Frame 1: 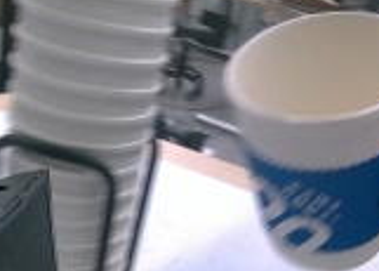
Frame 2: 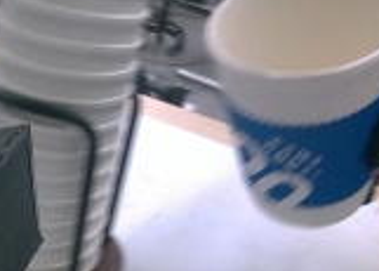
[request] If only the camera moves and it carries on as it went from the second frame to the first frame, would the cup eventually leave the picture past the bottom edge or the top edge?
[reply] the bottom edge
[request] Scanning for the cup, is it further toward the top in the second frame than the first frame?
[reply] yes
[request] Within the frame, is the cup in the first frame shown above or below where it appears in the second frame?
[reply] below
